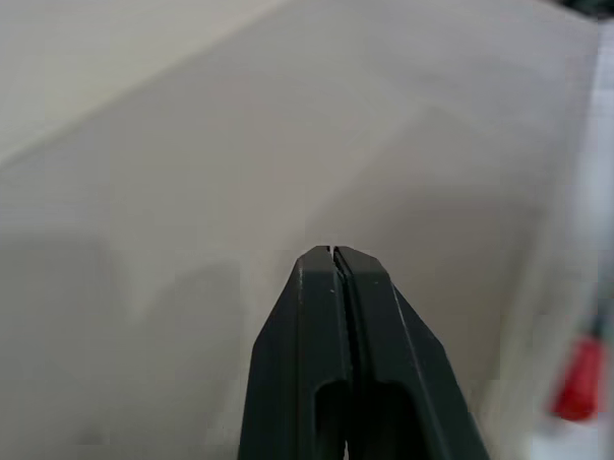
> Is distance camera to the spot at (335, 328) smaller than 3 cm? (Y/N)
N
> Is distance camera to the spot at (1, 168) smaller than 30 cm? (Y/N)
Y
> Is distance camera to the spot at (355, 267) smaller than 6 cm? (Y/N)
N
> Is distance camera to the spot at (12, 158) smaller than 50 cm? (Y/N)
Y
